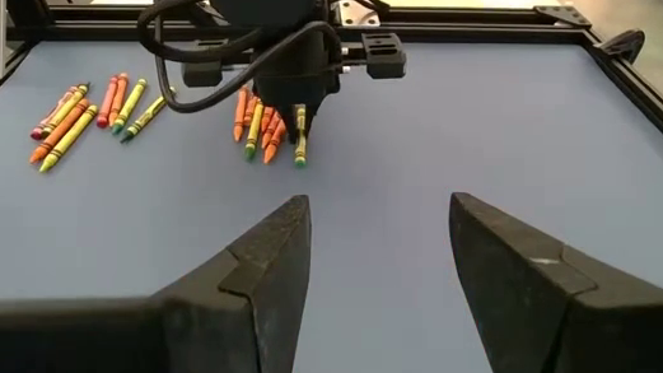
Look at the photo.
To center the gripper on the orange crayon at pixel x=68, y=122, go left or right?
Left.
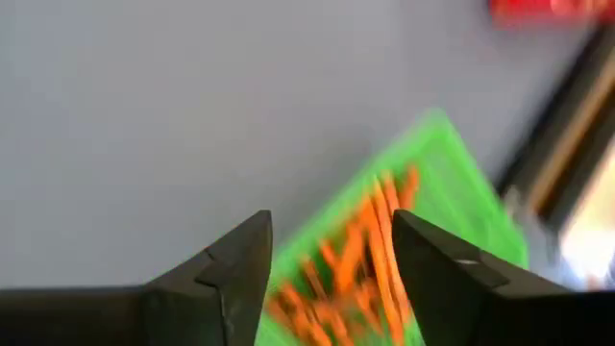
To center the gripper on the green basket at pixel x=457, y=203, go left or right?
Right.
